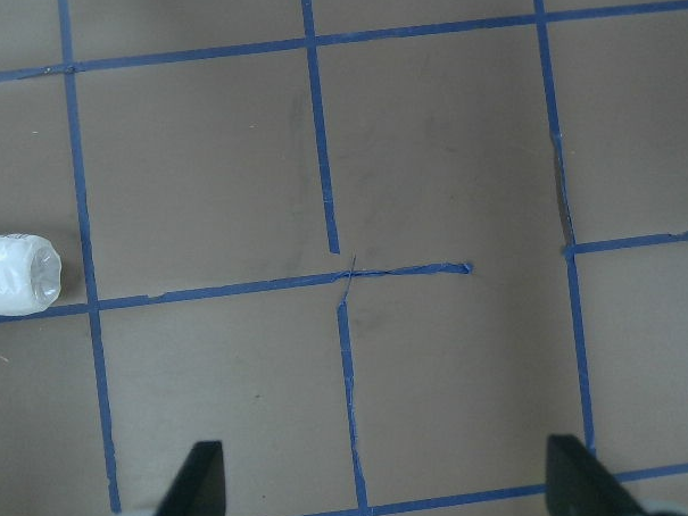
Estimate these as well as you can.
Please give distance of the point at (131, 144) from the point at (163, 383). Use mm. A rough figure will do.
roughly 240 millimetres
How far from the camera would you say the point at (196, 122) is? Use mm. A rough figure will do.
Maybe 526 millimetres.
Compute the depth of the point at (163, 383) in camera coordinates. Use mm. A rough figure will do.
That's 526 millimetres.
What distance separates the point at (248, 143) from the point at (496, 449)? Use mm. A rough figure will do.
About 399 millimetres apart.
